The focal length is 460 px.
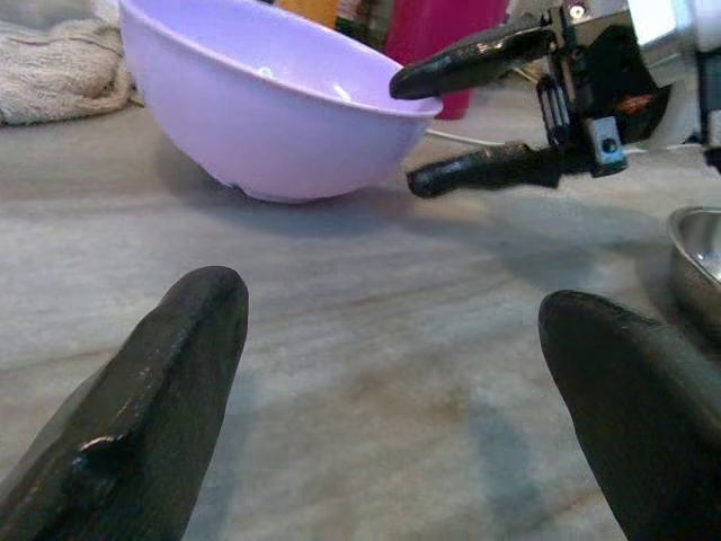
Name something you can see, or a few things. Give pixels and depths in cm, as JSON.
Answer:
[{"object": "lilac bowl", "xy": [265, 102], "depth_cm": 14.7}]

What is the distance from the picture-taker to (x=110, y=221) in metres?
0.178

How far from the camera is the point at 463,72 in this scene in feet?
0.668

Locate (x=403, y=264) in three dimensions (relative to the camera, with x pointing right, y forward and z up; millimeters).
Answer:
(18, 200, 2)

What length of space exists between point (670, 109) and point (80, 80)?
0.951 feet

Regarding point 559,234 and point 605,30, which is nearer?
point 605,30

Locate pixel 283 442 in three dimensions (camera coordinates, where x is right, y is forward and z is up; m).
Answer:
(-0.021, 0.119, -0.046)

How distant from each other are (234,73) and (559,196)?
9.44 inches

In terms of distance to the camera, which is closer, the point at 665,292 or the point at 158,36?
the point at 158,36

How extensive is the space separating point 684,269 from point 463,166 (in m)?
0.112

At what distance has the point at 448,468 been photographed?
123 mm

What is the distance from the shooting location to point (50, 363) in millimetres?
122

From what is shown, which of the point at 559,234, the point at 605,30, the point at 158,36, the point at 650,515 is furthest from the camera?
the point at 559,234

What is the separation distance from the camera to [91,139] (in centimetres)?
22.9

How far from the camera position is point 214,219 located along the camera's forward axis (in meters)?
0.195

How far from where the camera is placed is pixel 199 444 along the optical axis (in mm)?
74

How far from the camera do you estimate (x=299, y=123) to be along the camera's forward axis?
154 mm

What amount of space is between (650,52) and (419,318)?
0.123m
